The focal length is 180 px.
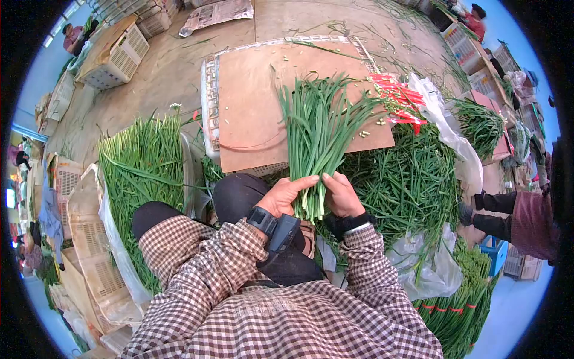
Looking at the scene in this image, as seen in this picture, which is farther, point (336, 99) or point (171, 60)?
point (171, 60)

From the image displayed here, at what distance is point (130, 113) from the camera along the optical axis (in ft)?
2.718

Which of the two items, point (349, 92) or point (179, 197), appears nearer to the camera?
point (349, 92)

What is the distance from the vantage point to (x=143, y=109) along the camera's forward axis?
0.832 m

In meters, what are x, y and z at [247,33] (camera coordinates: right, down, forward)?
(-0.255, -0.991, 0.893)

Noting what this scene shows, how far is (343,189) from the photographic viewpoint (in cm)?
34.7

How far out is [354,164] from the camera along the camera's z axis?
633mm

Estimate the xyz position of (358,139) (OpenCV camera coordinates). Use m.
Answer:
(0.183, -0.114, 0.432)

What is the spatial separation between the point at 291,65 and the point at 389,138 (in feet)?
1.138

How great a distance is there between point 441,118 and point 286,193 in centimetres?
62.6

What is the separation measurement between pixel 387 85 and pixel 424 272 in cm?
71.9

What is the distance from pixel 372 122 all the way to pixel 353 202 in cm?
25.1

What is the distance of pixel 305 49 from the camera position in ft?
1.535

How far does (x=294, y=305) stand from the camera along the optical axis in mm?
213

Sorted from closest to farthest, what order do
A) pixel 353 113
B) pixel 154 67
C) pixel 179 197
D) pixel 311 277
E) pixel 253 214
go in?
pixel 253 214 < pixel 311 277 < pixel 353 113 < pixel 179 197 < pixel 154 67

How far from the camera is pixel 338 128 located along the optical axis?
0.417 metres

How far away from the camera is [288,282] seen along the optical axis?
0.362 metres

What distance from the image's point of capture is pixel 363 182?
61.1 cm

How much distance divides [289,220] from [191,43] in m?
1.377

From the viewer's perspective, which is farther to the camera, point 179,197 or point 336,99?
point 179,197

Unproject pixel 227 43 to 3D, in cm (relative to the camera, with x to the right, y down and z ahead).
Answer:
(-37.5, -90.4, 88.1)

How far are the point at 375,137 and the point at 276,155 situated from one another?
0.873ft

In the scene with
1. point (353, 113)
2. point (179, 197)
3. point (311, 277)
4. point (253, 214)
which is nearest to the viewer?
point (253, 214)
